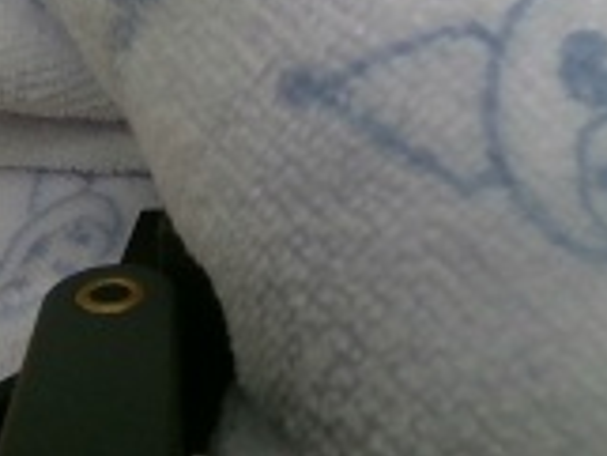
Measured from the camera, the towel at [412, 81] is 5.8 cm away.
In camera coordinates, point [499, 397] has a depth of 6.2 cm.
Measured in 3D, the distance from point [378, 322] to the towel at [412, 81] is 1.8 cm.
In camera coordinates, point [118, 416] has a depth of 6.5 cm.
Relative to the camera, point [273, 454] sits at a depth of 7.1 cm.
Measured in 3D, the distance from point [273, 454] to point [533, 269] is 2.7 cm.
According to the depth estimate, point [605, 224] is 6.1 cm from the camera.
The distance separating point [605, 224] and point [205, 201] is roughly 3.1 cm.
